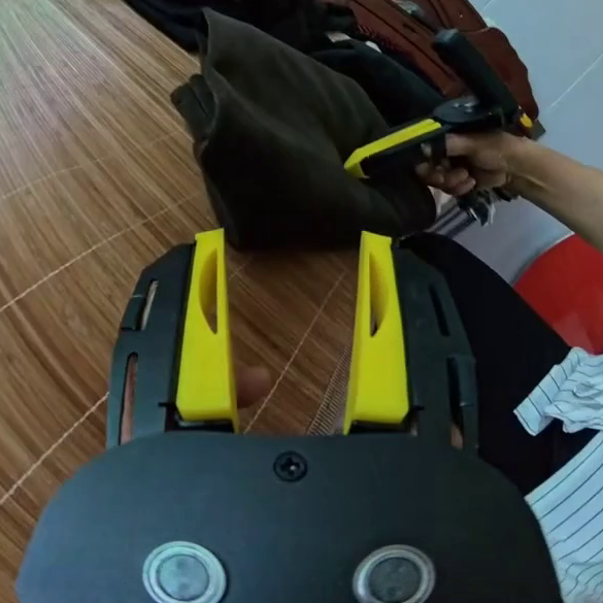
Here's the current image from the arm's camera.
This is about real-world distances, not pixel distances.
**Question:** How far does pixel 154,79 sit from pixel 381,369?
**Answer:** About 45.9 centimeters

**Question:** Of pixel 154,79 and pixel 86,219, which lies nearer to the camera?
**Answer:** Pixel 86,219

**Question:** Looking at this photo, is pixel 45,166 or pixel 76,366 farther from where the picture was taken?
**Answer:** Pixel 45,166

**Question:** What's the range from the camera to pixel 200,367?
**Answer:** About 7.5 centimeters

**Question:** Pixel 445,264 vs pixel 381,369, which is nearer the lens?
**Answer:** Pixel 381,369

